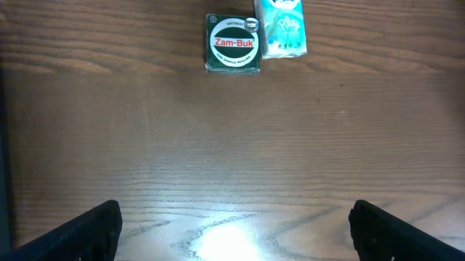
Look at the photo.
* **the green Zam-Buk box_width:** 6.0cm
